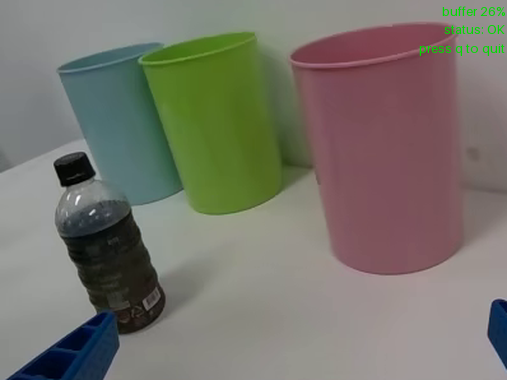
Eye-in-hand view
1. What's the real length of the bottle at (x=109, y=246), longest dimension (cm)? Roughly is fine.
About 19 cm.
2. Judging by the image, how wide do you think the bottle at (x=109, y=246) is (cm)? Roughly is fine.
About 7 cm across.
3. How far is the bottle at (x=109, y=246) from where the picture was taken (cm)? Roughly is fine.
46 cm or so.
